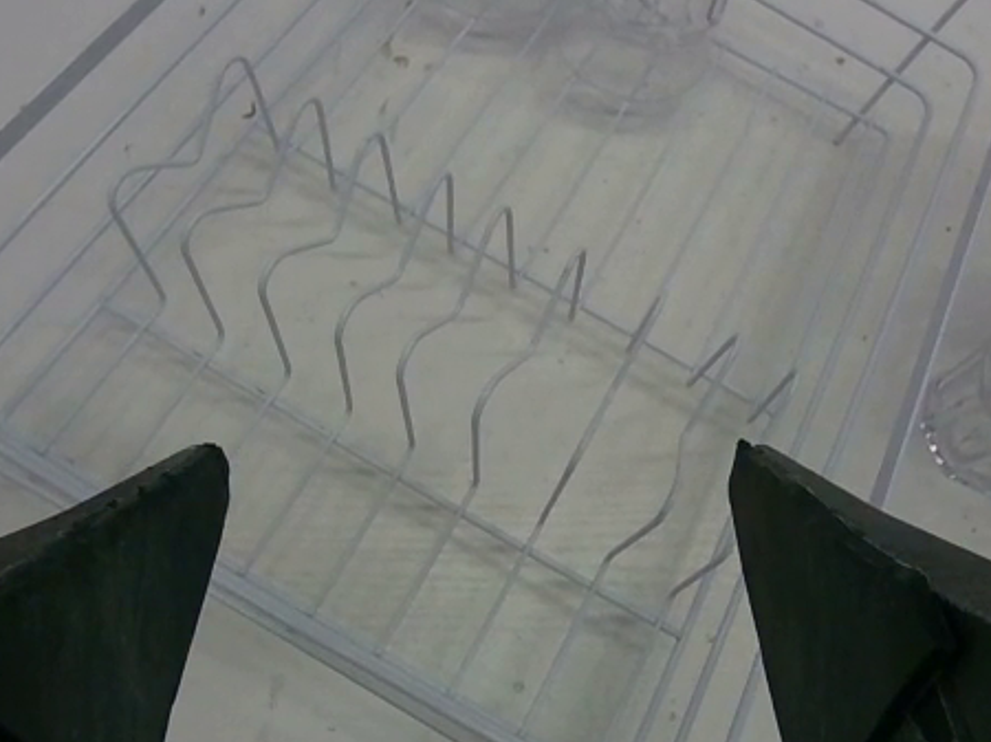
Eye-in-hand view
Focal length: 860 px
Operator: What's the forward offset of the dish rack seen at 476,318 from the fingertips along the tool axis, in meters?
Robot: About 0.204 m.
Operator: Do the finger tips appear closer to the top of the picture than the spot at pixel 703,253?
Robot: No.
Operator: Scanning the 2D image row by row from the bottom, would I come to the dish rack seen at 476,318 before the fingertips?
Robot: No.
